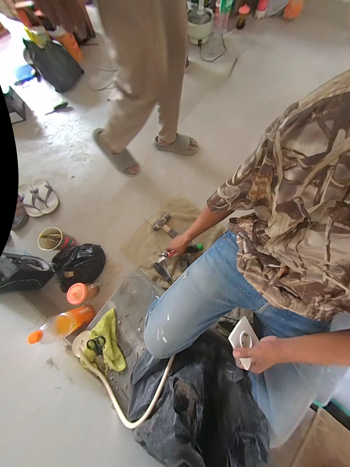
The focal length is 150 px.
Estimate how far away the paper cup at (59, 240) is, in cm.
70.5
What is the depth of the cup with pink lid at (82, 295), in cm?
62.8
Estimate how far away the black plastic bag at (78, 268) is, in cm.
66.2
